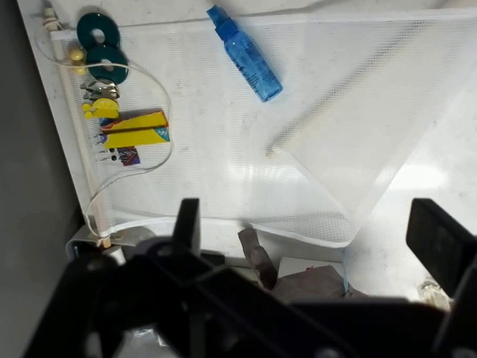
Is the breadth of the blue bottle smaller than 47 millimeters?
Yes
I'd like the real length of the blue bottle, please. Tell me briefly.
The estimated length of the blue bottle is 125 millimeters.
